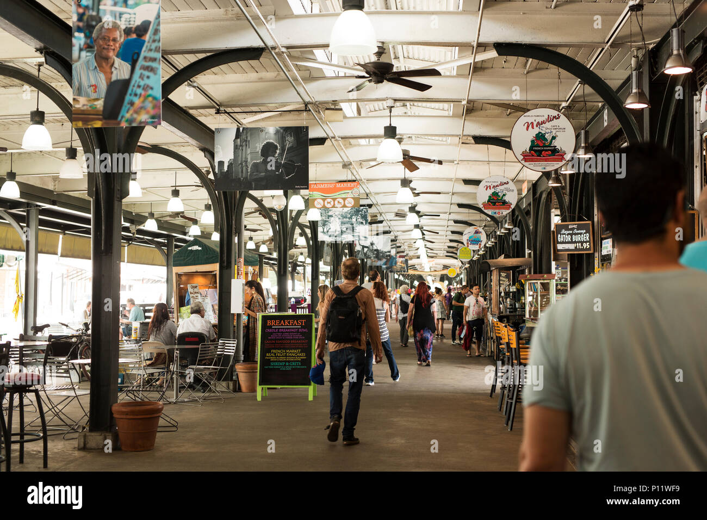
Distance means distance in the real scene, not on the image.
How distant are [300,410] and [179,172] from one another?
9370 mm

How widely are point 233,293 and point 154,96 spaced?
6.76 meters

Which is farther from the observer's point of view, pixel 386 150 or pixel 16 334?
pixel 16 334

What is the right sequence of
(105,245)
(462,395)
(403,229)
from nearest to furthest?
(105,245) < (462,395) < (403,229)

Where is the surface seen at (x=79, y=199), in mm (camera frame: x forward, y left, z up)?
(18078, 7341, 1626)

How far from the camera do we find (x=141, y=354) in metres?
10.4

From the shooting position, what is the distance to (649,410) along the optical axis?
159 cm

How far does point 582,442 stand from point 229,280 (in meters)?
10.8

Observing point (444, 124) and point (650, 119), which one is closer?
point (650, 119)

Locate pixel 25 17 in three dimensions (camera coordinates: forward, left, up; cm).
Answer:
(601, 293, 216)

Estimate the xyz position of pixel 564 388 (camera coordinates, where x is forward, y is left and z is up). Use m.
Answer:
(1.63, -0.51, -0.31)

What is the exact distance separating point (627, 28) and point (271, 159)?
15.6 feet

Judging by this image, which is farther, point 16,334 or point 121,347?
point 16,334

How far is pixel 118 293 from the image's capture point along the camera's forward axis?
7.32 meters

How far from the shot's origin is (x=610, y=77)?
948 cm

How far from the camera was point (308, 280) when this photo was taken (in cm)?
5644

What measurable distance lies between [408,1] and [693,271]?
7946 mm

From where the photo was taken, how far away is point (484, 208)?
12.9 meters

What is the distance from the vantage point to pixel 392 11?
786cm

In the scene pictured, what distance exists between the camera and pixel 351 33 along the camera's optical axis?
18.5ft

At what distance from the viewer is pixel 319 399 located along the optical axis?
991 centimetres

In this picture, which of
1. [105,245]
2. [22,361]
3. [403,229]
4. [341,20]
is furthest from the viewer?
[403,229]

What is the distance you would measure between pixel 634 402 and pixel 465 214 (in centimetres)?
2396
